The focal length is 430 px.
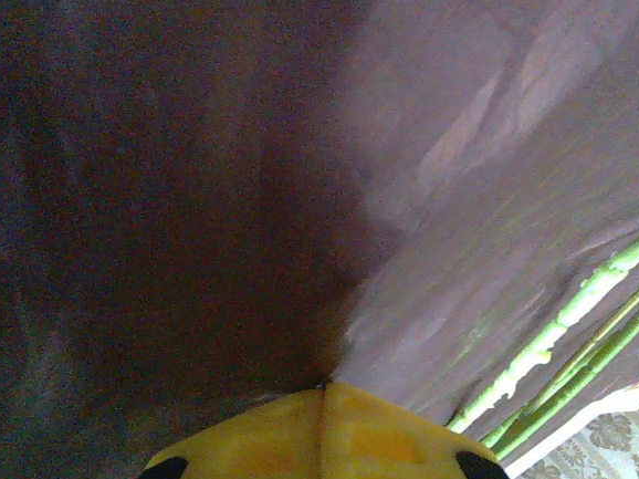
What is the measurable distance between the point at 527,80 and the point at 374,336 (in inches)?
2.28

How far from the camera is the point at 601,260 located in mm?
137

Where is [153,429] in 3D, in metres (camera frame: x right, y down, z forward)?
(-0.032, 0.036, 0.081)

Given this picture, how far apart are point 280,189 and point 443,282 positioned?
0.05 meters

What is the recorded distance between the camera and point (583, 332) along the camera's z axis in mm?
170

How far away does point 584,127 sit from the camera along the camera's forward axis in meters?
0.08

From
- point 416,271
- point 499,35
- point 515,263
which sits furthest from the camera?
point 515,263

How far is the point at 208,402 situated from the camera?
0.08m

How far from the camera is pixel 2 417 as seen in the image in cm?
6.1

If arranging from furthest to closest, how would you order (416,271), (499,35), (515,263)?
1. (515,263)
2. (416,271)
3. (499,35)

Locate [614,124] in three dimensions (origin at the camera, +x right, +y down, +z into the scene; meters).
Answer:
(0.057, -0.022, 0.084)

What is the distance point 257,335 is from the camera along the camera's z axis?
0.07 metres

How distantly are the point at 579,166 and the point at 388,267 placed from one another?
0.05 m

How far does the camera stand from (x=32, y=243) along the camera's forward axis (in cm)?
4.7

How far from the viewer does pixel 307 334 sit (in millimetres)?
82

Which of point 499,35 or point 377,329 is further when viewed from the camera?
point 377,329

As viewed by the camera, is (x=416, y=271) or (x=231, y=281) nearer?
(x=231, y=281)

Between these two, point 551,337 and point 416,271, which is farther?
point 551,337

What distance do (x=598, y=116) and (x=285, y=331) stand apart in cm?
7.0

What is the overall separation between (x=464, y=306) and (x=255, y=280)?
0.212 feet

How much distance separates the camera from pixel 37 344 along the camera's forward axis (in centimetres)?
5.6

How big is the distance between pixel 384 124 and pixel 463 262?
0.05 metres

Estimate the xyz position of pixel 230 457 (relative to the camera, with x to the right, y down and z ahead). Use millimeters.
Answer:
(-13, 33, 64)
